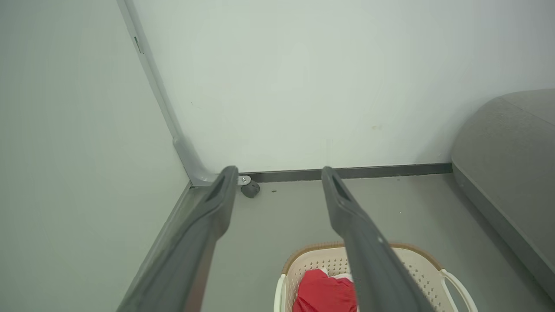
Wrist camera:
The actual distance between the basket at (416, 262) and point (248, 253) is close to 39.4 cm.
Looking at point (376, 217) and the basket at (416, 262), the camera sits closer to the basket at (416, 262).
Relative to the camera, the clothing at (323, 292) sits at a depth of 42.4 cm.
In camera coordinates, point (486, 15) has a depth of 45.3 cm.
